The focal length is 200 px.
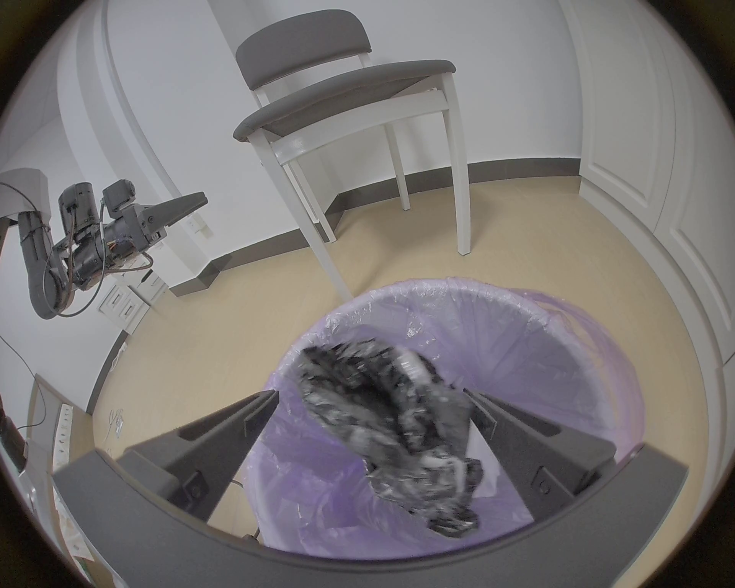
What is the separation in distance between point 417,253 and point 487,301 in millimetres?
447

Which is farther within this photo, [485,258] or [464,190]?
[485,258]

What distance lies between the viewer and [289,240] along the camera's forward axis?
795 mm

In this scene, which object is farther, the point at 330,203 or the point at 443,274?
the point at 330,203

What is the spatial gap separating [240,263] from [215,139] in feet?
2.045

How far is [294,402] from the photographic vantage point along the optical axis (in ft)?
0.454

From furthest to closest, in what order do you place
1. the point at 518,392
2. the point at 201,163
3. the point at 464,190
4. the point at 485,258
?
the point at 201,163, the point at 485,258, the point at 464,190, the point at 518,392

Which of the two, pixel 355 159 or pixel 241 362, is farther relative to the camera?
pixel 355 159

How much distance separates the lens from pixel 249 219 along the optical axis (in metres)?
0.744

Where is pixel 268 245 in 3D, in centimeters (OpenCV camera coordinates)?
(-44.7, -22.5, 83.2)

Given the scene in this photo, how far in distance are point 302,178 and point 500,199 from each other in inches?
28.04

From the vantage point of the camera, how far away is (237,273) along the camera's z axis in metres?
0.920

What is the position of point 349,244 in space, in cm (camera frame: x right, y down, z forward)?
(-6.5, -18.4, 71.4)

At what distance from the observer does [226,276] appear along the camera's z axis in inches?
37.43

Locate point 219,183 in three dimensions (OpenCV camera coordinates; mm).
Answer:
(-595, -451, 622)

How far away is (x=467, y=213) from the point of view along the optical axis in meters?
0.409

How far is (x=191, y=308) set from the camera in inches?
34.58

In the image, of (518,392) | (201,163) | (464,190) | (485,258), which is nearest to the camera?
(518,392)

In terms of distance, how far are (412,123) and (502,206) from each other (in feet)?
1.560

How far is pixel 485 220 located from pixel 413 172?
16.22 inches

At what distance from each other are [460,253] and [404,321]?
421 mm

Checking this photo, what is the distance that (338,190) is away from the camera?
0.888 meters

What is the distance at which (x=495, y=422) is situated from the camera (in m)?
0.065
